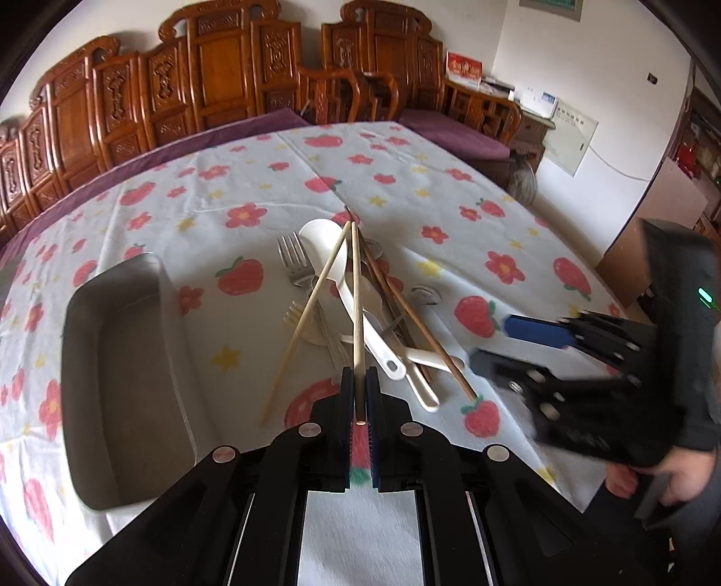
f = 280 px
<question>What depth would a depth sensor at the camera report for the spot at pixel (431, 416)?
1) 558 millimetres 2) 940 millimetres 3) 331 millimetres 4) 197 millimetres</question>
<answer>4) 197 millimetres</answer>
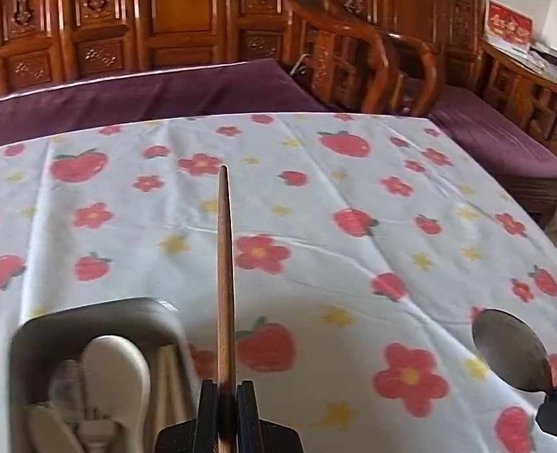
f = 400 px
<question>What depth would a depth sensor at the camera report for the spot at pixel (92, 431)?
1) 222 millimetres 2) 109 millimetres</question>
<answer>1) 222 millimetres</answer>
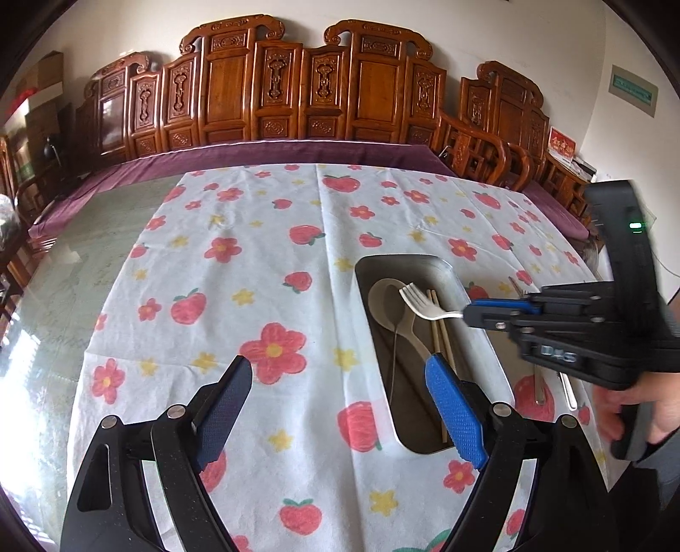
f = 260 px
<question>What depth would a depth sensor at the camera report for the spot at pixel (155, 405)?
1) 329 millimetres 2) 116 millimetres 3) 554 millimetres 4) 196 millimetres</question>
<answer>4) 196 millimetres</answer>
